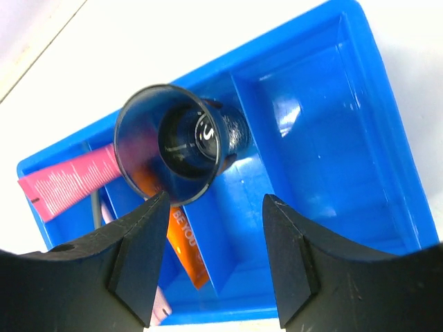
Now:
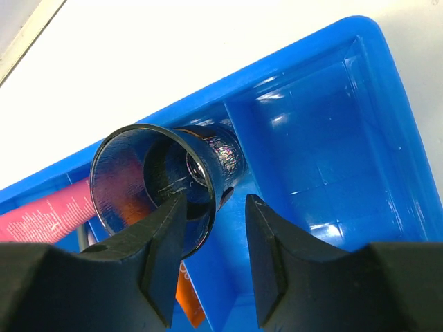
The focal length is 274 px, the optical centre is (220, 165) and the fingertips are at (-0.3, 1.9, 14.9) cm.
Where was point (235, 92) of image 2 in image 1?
[241, 64]
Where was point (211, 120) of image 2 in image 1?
[217, 94]
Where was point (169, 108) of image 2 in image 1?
[183, 78]
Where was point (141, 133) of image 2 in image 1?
[159, 96]
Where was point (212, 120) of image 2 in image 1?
[219, 95]
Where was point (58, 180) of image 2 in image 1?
[79, 147]
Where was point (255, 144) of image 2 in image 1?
[259, 119]
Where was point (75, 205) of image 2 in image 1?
[95, 168]
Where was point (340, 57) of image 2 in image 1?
[332, 40]
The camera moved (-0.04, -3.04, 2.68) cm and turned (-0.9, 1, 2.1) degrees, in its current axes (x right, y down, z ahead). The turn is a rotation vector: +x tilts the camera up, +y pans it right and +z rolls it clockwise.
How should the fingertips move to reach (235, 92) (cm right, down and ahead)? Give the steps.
In image 1: (241, 64)
Lens distortion: small
Corrected for the turn = (241, 64) rotated by (0.9, -1, -2.1) degrees = (232, 59)
Parallax in y = 59 - 92 = -33 px
Pixels from centre = 59 - 165 = -106 px
Depth = (focal length * move down - pixels from centre * move ahead) / parallax = (274 * (-3.04) - (-106) * 2.68) / (-33) = (-832.96 - (-284.08)) / (-33) = -548.88 / (-33) = 16.6 cm
Right of the camera = (x - centre x) * depth / focal length = (235 - 220) * 16.6 / 274 = 0.9 cm
Down from the camera = (y - centre y) * depth / focal length = (92 - 165) * 16.6 / 274 = -4.4 cm
From the fingertips = (right, down, depth) - fingertips = (0.9, -4.4, 16.6) - (-0.3, 1.9, 14.9) = (1.2, -6.3, 1.7) cm
Between the fingers? no
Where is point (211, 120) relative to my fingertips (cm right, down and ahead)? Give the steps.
In image 1: (217, 94)
Lens distortion: small
Corrected for the turn = (217, 94) rotated by (0.9, -1, -2.1) degrees = (210, 90)
Parallax in y = 90 - 120 = -30 px
Pixels from centre = 90 - 165 = -75 px
Depth = (focal length * move down - pixels from centre * move ahead) / parallax = (274 * (-3.04) - (-75) * 2.68) / (-30) = (-832.96 - (-201)) / (-30) = -631.96 / (-30) = 21.1 cm
Right of the camera = (x - centre x) * depth / focal length = (211 - 220) * 21.1 / 274 = -0.7 cm
Down from the camera = (y - centre y) * depth / focal length = (120 - 165) * 21.1 / 274 = -3.5 cm
From the fingertips = (right, down, depth) - fingertips = (-0.7, -3.5, 21.1) - (-0.3, 1.9, 14.9) = (-0.4, -5.4, 6.2) cm
Between the fingers? no
